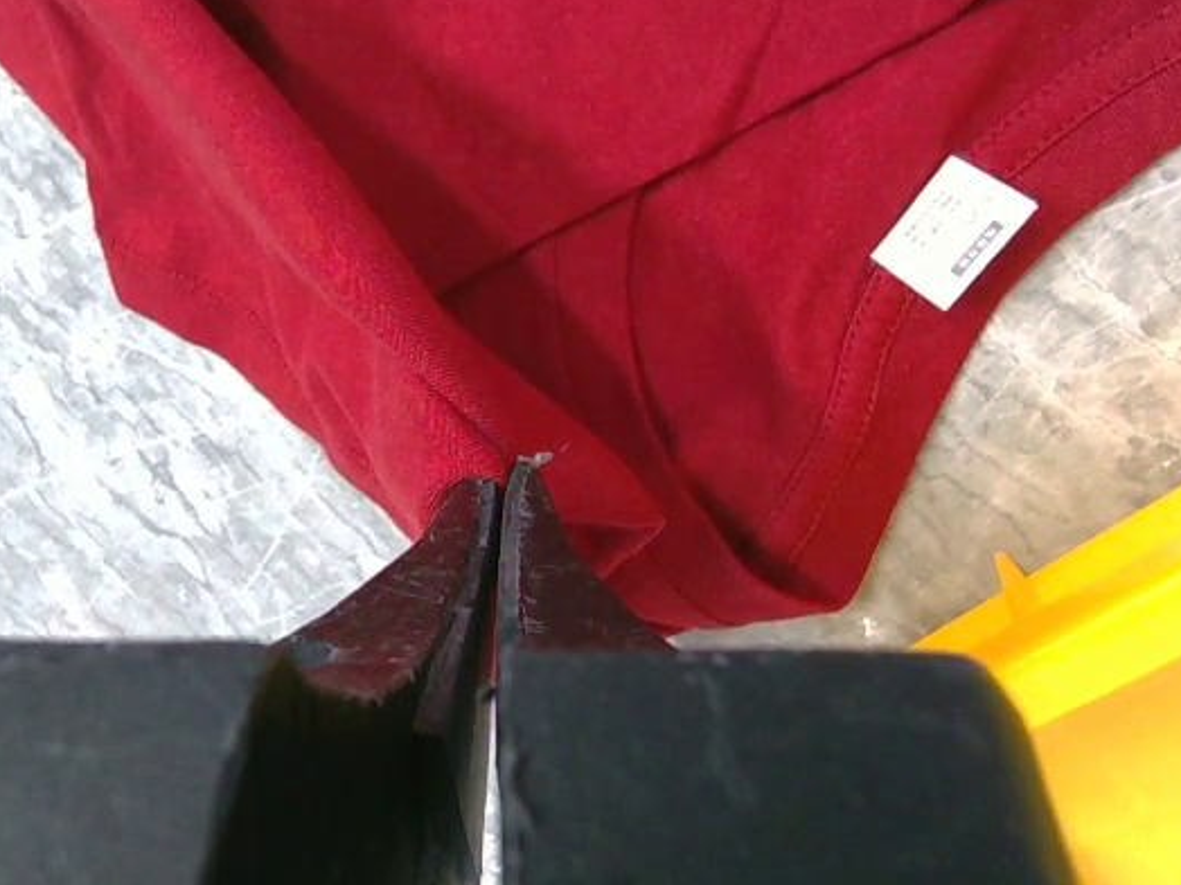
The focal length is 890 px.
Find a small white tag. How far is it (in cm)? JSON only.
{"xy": [965, 212], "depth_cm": 17.3}
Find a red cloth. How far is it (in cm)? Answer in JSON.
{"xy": [510, 147], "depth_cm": 20.9}
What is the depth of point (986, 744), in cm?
3.2
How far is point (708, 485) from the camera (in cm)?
20.3
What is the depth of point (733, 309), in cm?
19.9
